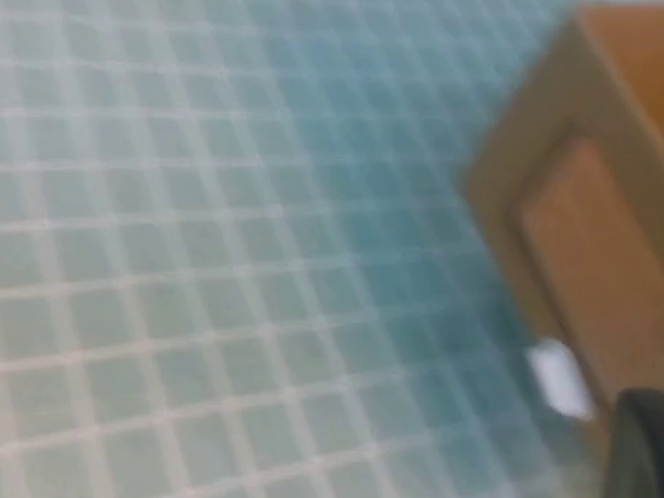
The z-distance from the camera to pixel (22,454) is 44.3 centimetres.
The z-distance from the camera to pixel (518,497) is 54.1 centimetres.
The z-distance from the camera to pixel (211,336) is 53.0 centimetres.
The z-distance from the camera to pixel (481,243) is 67.3 centimetres.
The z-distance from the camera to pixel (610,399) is 38.2 centimetres.
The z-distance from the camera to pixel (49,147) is 57.4 centimetres.
